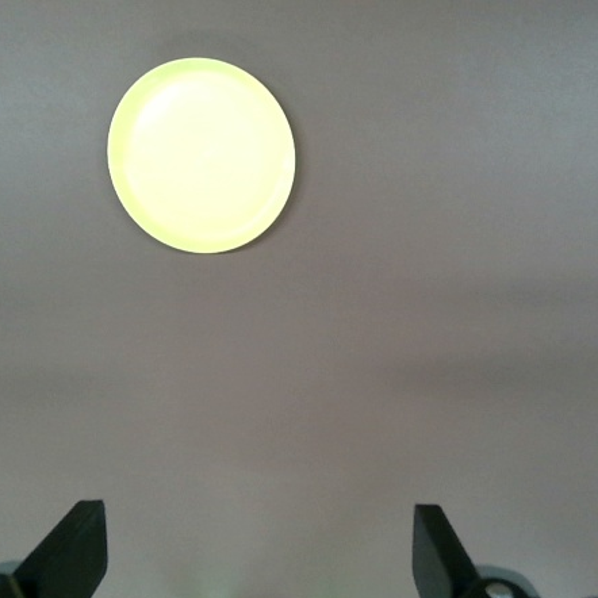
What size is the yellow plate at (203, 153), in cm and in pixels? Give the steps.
Physical size ≈ 18.6 cm
Edge pixels: (201, 58), (201, 253)
Size in the image = 253 − 58 = 195 px
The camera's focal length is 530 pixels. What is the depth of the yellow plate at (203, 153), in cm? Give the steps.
Distance from the camera = focal length × physical size ÷ size in the image = 530 × 18.6 ÷ 195 = 50.6 cm
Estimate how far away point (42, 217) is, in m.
0.545
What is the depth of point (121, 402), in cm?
60.6
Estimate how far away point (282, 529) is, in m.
0.656
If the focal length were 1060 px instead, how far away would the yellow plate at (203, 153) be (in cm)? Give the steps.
Distance from the camera = focal length × physical size ÷ size in the image = 1060 × 18.6 ÷ 195 = 101.1 cm
